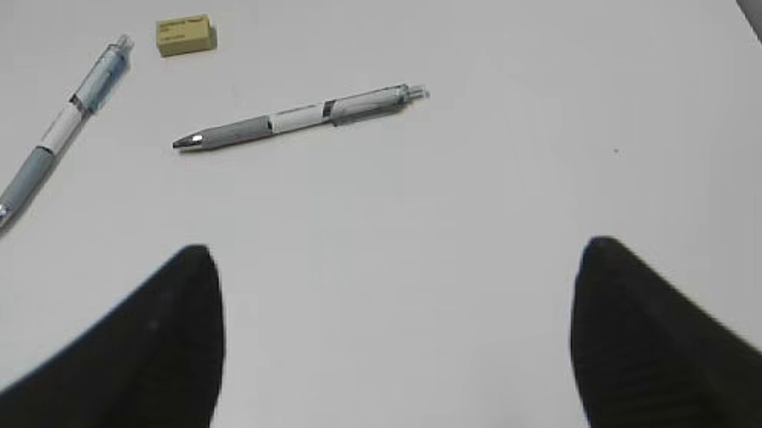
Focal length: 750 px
Q: what is distance of the eraser to the camera
A: 0.265 m B: 0.087 m C: 0.152 m D: 0.462 m
A: D
Q: how far sideways is the eraser from the tool tip
A: right by 0.126 m B: left by 0.126 m
A: B
Q: Sideways move to line up with the grey pen near (x=383, y=101), please.
A: left by 0.005 m
